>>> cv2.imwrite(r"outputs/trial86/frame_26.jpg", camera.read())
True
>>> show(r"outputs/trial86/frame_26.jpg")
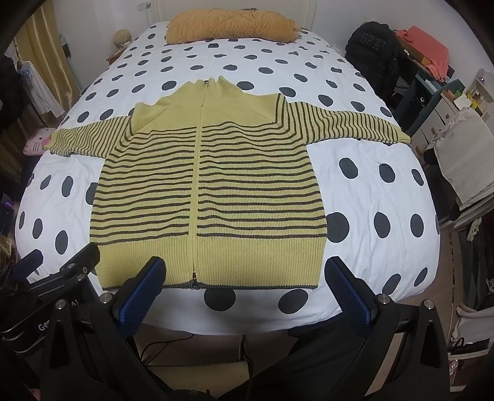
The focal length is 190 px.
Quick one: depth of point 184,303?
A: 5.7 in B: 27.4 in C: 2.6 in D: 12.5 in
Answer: D
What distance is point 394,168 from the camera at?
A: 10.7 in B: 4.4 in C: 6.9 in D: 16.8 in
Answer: D
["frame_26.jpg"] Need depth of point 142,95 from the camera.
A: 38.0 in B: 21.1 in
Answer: B
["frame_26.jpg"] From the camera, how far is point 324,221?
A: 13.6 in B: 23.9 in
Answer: A
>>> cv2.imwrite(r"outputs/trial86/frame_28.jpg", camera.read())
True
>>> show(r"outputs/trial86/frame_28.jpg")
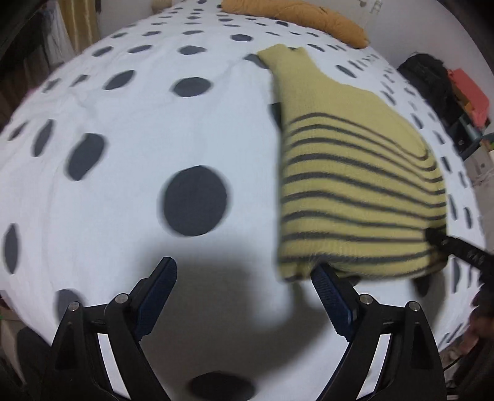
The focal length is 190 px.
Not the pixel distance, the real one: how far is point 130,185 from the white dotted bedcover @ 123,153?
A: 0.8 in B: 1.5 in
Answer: B
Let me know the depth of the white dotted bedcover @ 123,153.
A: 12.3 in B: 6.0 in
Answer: B
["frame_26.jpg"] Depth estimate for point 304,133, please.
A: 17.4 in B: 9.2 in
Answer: A
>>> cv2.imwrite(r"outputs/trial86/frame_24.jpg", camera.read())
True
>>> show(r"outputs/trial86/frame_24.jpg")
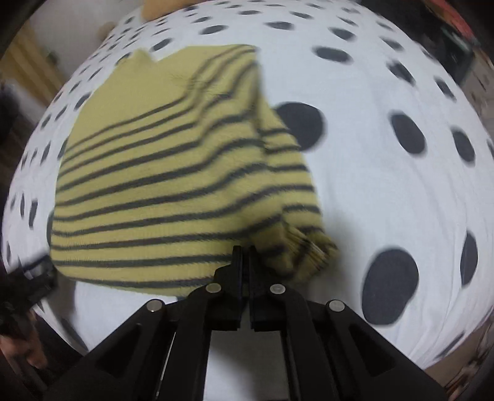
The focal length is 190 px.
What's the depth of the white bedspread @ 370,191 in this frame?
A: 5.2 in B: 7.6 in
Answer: A
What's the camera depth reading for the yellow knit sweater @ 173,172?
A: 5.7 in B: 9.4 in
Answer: A
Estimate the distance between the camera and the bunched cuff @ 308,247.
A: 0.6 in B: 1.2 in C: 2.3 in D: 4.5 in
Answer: D
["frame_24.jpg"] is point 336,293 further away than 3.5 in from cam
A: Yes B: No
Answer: A
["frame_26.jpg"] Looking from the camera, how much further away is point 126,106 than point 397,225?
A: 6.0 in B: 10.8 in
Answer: A
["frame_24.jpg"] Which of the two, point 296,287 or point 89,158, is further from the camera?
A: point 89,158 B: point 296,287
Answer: A
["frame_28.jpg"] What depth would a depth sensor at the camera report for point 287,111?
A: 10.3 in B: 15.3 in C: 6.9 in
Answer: C
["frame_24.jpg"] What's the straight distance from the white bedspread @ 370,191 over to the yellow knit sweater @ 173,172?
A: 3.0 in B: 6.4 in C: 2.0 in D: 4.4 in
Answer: B
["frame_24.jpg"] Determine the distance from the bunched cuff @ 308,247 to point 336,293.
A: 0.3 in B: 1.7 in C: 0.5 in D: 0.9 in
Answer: B
